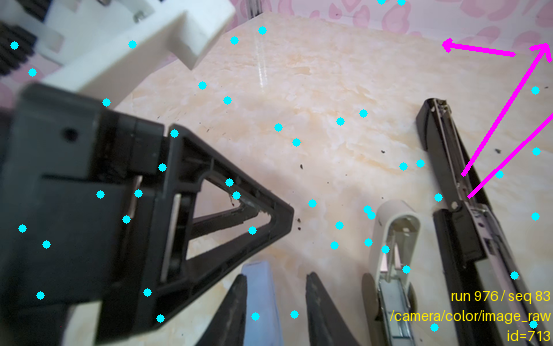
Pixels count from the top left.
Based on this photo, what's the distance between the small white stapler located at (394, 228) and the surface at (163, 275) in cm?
12.9 centimeters
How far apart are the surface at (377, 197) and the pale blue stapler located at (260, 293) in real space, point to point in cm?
14.3 centimeters
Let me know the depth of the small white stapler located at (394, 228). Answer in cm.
12.4 centimeters
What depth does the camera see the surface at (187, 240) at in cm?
7.6 centimeters
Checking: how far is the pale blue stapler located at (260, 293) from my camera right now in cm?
13.0 centimeters
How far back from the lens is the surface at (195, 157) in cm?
7.4 centimeters
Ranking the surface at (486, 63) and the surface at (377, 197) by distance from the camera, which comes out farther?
the surface at (486, 63)
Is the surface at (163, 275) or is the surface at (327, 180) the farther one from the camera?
the surface at (327, 180)
